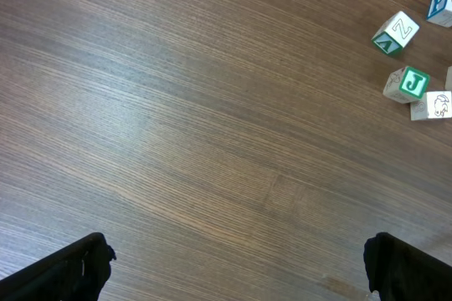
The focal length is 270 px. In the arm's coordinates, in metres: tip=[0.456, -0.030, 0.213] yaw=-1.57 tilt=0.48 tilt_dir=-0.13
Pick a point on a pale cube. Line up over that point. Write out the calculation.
Pale cube: at (400, 28)
Going straight down, the gripper lands at: (227, 182)
Error right in the picture ≈ 0.193 m
Error up in the picture ≈ 0.178 m
Picture right, in the arm's axes = (cos(yaw), sin(yaw)) = (cos(-1.57), sin(-1.57)) = (0.001, -1.000)
Picture up, in the arm's axes = (-sin(yaw), cos(yaw)) = (1.000, 0.001)
Move = error right × picture right + error up × picture up = 0.193 × (0.001, -1.000) + 0.178 × (1.000, 0.001) = (0.178, -0.193) m
Goal = tip + move = (0.456, -0.030) + (0.178, -0.193) = (0.634, -0.223) m
Distance to move = √(0.178² + (-0.193)²) = 0.263 m
Lined up before the move (within 0.02 m)? 0.263 ≥ 0.02, so no
